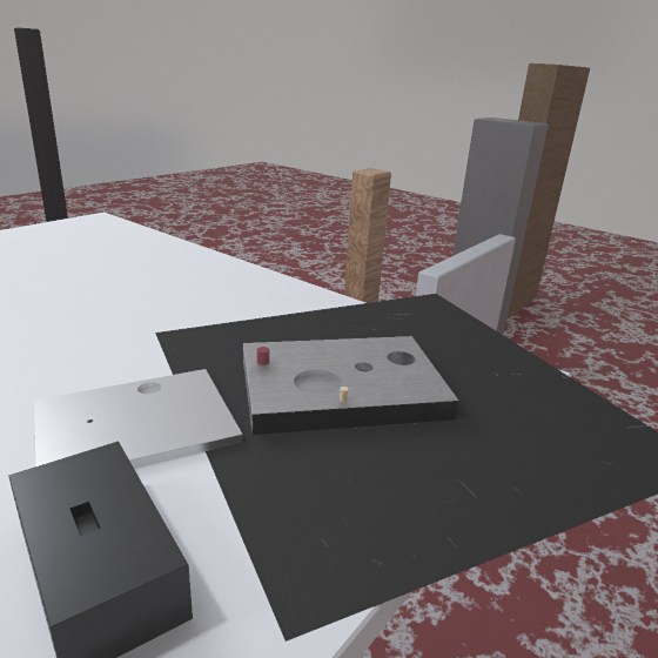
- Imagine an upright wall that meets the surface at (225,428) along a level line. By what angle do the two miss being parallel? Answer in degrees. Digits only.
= 90
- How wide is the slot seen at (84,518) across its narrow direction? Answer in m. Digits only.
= 0.010
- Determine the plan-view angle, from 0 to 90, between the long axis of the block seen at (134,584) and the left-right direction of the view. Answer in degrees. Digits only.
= 55
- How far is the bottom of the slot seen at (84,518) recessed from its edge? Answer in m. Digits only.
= 0.008
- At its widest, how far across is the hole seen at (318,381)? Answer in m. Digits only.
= 0.042
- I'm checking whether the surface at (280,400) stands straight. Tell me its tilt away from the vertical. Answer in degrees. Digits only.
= 90
